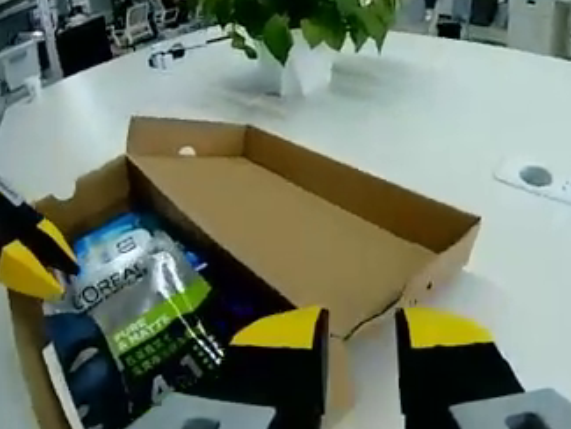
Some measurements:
**Guess how far the point at (173, 361) is from the lens. (Unit: metres)**
0.184

**Report the depth value at the box at pixel (332, 225). (Unit: metres)**
0.307

**In this picture, how far from the camera is the pouch at pixel (155, 310), in metres?**
0.213

**By how much does the camera's distance to the point at (515, 130) exceed its distance to the point at (109, 178), in metres?**
0.083

**Now determine: the point at (306, 327) or the point at (151, 101), which is farther from the camera?**
point at (151, 101)

